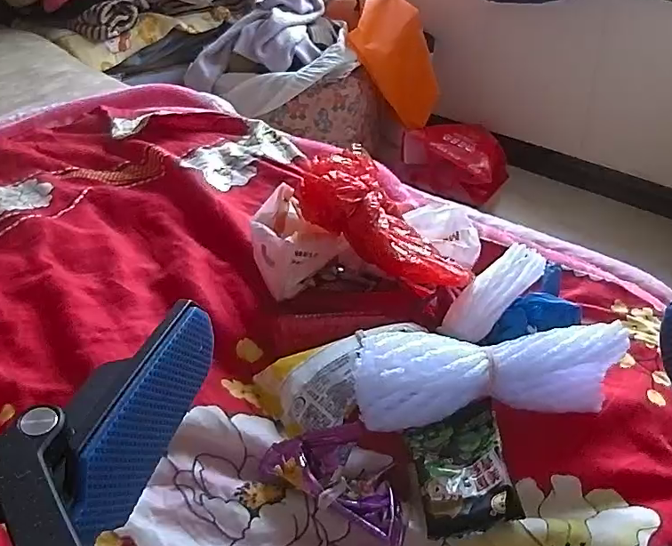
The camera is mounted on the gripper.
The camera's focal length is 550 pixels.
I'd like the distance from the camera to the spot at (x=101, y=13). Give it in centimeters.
Roughly 143.3cm from the viewpoint.
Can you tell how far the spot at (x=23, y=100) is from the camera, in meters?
Somewhere near 0.868m.
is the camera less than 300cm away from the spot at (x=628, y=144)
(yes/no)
yes
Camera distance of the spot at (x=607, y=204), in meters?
1.527m, roughly.
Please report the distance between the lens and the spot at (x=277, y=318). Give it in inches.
Around 13.6in.
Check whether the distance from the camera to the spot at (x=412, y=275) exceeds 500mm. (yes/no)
no
